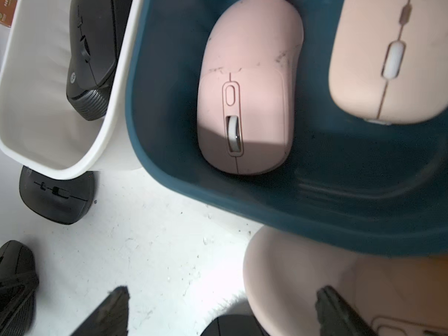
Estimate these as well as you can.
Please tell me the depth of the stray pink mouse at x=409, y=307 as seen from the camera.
93 millimeters
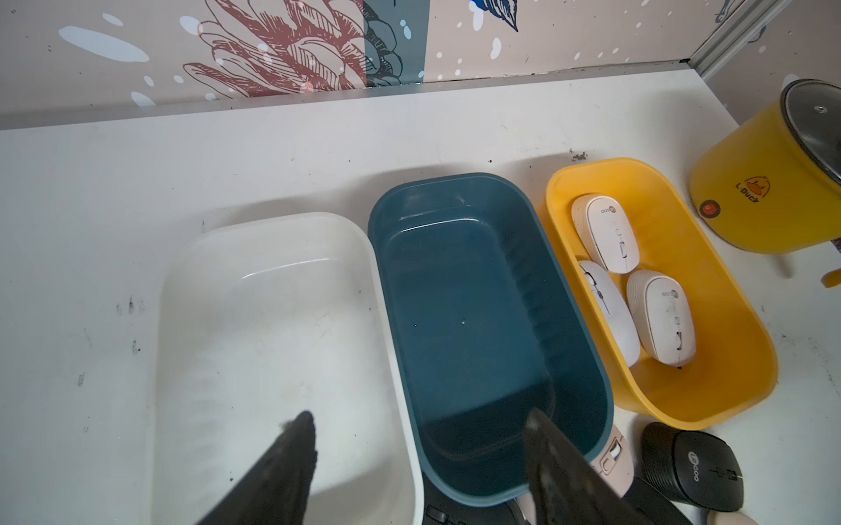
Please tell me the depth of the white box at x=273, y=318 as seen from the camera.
278 millimeters
